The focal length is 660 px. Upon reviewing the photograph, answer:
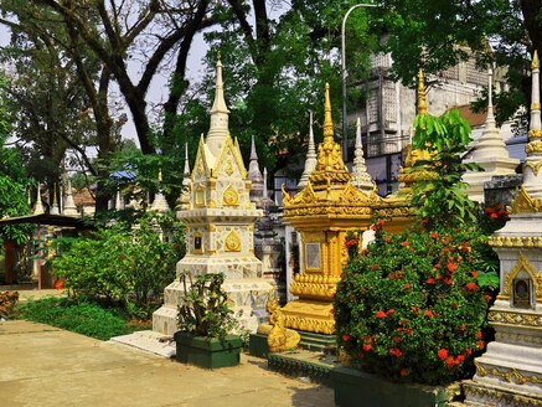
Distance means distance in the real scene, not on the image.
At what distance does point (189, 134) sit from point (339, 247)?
39.8ft

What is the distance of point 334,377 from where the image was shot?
6.60 meters

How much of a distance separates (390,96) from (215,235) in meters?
22.3

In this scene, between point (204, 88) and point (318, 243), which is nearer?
point (318, 243)

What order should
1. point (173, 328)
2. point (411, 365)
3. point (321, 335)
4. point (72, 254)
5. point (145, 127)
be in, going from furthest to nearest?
point (145, 127) → point (72, 254) → point (173, 328) → point (321, 335) → point (411, 365)

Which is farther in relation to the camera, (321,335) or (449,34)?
(449,34)

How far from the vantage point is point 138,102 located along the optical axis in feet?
79.4

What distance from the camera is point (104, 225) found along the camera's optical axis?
17995mm

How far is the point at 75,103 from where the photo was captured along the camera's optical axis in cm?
3365

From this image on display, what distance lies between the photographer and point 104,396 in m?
7.40

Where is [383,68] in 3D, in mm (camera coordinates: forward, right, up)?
(30975, 5260, 6261)

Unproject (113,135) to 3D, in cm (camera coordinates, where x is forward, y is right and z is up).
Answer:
(3436, -810, 347)

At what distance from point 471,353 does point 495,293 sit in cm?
59

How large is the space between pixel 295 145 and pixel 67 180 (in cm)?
1836

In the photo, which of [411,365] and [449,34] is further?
[449,34]

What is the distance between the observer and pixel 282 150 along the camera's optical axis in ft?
71.9

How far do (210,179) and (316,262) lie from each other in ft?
8.64

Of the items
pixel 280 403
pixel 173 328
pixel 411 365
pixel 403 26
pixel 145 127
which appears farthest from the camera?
pixel 145 127

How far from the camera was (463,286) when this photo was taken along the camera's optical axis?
5.70 m

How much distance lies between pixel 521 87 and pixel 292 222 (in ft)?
31.3

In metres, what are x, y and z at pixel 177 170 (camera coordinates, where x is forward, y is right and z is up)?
(19.35, -2.70, 0.95)

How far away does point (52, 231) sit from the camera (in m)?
24.3

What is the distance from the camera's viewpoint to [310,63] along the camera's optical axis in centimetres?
2141
